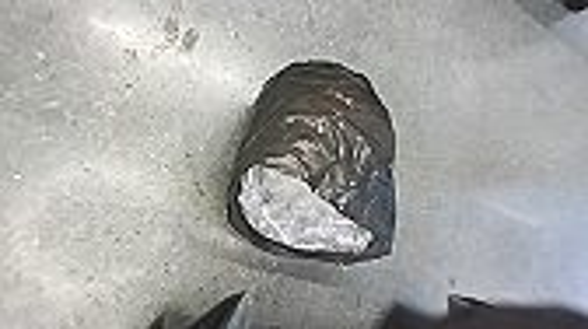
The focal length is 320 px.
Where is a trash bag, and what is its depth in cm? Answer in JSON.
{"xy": [323, 141], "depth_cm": 44.0}
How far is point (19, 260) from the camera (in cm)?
48.5
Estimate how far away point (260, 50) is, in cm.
69.4
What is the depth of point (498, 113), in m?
1.035
